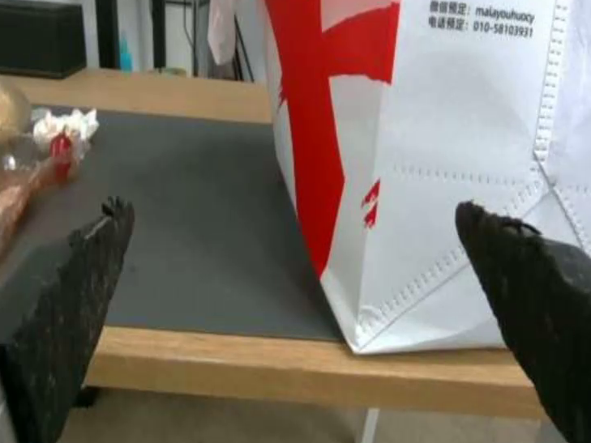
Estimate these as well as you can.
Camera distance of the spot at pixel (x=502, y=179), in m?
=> 0.25 m
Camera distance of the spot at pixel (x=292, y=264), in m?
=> 0.34 m
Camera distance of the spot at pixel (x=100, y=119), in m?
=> 0.55 m
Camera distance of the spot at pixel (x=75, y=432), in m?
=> 1.08 m
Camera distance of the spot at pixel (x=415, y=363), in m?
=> 0.29 m
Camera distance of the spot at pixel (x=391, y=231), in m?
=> 0.25 m
